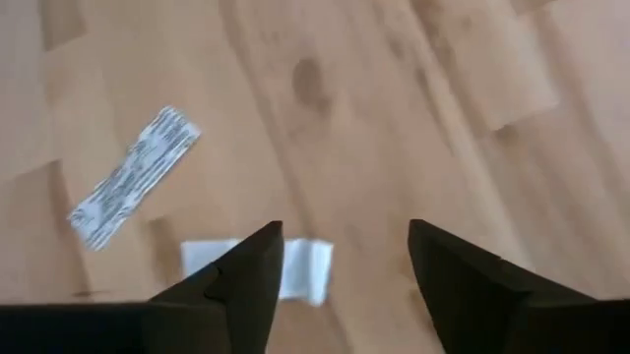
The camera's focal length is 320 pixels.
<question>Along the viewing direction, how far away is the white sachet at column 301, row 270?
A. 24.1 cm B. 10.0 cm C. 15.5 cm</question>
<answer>C. 15.5 cm</answer>
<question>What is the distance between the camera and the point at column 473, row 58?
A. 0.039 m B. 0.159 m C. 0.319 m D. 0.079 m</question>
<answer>B. 0.159 m</answer>
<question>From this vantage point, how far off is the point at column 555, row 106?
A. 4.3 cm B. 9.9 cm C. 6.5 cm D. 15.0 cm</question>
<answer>D. 15.0 cm</answer>
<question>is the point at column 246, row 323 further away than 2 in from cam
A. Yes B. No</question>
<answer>A. Yes</answer>
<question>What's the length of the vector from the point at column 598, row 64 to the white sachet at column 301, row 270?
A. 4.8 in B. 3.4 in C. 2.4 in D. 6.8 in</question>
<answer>D. 6.8 in</answer>
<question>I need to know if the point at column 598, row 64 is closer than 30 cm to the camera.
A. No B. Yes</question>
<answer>B. Yes</answer>
